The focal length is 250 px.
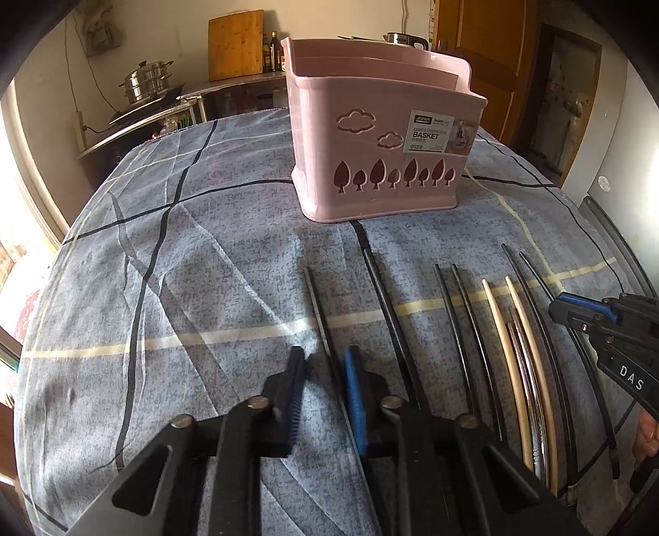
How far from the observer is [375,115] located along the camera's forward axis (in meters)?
0.13

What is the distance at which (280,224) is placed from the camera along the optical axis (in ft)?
0.60

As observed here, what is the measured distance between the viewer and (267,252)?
16.7 cm

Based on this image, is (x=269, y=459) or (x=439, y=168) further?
(x=439, y=168)

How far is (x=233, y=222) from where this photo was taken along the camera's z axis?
18.7 cm

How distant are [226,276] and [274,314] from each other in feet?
0.15

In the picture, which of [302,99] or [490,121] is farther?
[490,121]

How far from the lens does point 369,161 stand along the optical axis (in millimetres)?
160

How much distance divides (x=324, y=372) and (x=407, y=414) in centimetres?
5.7

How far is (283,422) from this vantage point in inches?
2.91

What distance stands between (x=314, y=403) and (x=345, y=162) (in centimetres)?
14.9

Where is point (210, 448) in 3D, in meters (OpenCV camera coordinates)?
(-0.036, 0.049, 0.060)

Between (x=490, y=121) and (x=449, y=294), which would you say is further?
(x=490, y=121)

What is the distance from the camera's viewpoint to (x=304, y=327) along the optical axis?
0.14 meters

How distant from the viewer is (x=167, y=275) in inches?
6.15

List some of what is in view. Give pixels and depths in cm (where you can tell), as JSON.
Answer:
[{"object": "steamer pot", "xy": [148, 83]}, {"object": "cutting board", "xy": [234, 41]}, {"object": "blue checked tablecloth", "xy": [205, 268], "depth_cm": 16.0}, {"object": "pink chopstick basket", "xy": [370, 136], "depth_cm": 14.3}]

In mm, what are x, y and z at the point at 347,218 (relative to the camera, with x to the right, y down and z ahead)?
(16, -54, 190)

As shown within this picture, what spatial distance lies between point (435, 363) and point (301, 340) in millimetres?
73
